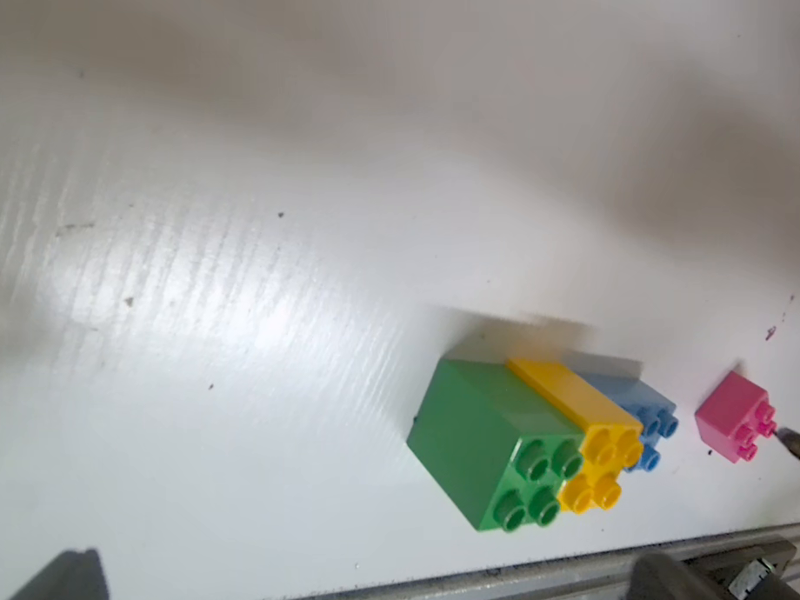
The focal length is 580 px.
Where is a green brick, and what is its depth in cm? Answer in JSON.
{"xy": [492, 441], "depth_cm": 16.6}
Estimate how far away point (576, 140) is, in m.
0.180
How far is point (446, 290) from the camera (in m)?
0.176
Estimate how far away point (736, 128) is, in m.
0.222
